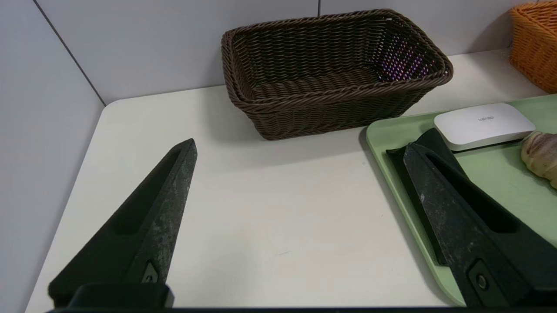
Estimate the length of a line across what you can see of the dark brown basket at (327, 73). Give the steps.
Physical span ≈ 29.5 cm
Opposite edges: (226, 87), (445, 56)
Span in the image = √((445 − 226)² + (87 − 56)²) = 221 px
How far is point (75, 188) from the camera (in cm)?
39.1
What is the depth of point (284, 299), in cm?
28.5
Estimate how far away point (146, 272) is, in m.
0.072
